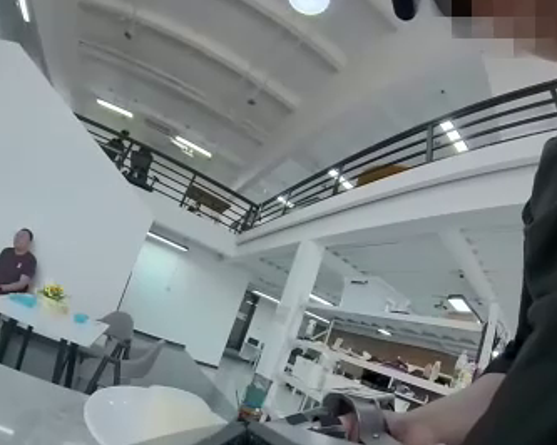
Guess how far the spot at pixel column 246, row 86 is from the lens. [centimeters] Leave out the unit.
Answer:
582
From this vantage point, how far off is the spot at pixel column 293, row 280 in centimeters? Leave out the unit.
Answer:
294
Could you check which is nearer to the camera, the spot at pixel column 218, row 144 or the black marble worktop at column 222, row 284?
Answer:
Not in frame
